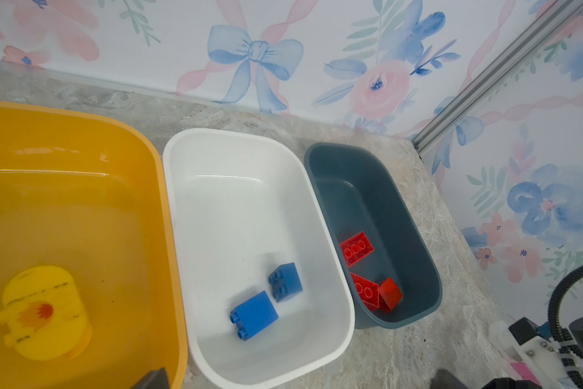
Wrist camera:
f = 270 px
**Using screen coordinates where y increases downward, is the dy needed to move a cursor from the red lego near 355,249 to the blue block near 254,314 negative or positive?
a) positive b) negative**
a

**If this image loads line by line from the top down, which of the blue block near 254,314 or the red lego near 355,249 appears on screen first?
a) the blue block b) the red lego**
b

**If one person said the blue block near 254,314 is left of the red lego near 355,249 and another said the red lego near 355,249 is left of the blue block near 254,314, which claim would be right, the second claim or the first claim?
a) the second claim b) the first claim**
b

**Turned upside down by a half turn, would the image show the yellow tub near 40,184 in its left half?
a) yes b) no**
b

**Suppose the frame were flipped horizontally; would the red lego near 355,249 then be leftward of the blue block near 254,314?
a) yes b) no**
a

